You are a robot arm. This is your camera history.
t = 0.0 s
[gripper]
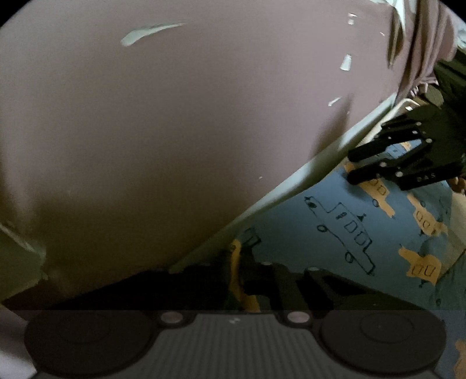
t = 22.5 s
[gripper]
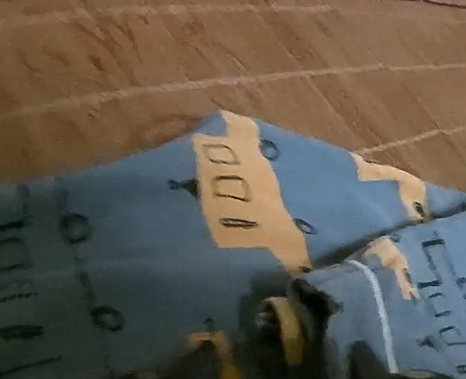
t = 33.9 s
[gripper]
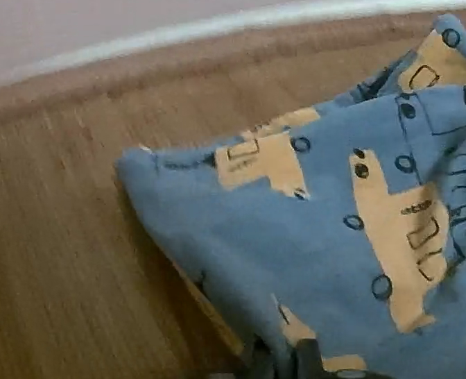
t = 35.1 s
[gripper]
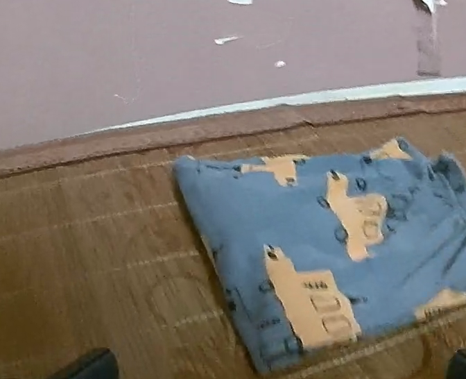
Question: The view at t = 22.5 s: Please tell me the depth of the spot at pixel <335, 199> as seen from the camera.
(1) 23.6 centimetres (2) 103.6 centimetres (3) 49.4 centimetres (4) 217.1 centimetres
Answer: 1

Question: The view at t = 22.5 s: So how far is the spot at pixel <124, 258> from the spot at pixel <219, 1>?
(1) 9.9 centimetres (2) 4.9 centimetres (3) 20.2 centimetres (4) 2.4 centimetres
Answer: 3

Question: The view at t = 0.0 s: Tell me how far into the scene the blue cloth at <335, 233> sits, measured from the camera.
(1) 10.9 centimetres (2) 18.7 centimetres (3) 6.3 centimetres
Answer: 2

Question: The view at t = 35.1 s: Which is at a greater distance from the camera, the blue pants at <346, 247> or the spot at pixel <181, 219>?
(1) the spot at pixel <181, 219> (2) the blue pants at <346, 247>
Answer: 1

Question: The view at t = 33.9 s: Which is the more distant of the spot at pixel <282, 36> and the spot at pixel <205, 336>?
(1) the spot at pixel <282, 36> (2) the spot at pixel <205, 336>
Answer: 1

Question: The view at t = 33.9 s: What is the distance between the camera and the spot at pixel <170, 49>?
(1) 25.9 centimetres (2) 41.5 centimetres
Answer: 2

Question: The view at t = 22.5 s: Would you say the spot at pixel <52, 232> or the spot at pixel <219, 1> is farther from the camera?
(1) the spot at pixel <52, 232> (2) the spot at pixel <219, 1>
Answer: 2

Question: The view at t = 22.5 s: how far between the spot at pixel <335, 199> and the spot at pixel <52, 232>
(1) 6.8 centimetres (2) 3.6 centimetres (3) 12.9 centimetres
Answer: 3

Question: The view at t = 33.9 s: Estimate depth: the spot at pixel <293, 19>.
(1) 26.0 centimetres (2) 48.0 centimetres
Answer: 2

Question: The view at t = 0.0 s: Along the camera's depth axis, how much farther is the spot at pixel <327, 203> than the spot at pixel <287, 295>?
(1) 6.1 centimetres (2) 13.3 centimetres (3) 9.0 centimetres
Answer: 2

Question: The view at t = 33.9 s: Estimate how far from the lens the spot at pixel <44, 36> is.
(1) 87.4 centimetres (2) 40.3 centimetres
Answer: 2

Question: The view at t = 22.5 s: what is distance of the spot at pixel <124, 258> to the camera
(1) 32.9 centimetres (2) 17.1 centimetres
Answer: 2

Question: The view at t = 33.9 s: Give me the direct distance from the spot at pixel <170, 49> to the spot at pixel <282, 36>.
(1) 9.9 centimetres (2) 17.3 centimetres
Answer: 1

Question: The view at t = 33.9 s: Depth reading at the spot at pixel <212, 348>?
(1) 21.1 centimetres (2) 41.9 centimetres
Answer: 1

